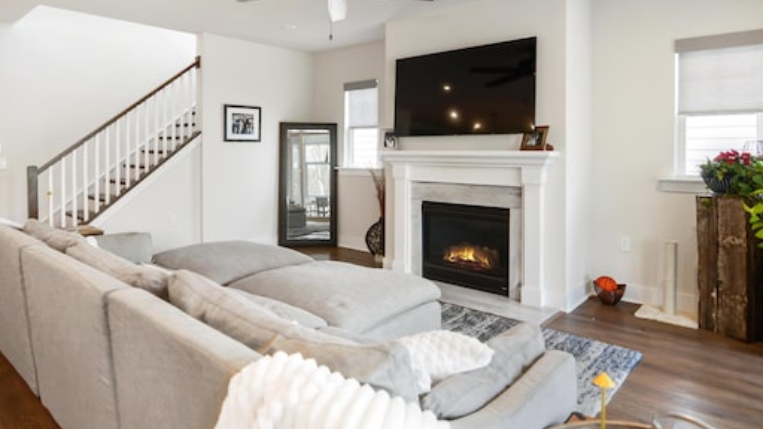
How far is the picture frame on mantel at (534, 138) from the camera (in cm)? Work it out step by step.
Opposite edges: (520, 144), (548, 144)
True size ≈ 23.4 cm
Apparent size = 548 − 520 = 28 px
Focal length ≈ 480 px
Depth = focal length × true size / apparent size = 480 × 23.4 / 28 = 401.1 cm
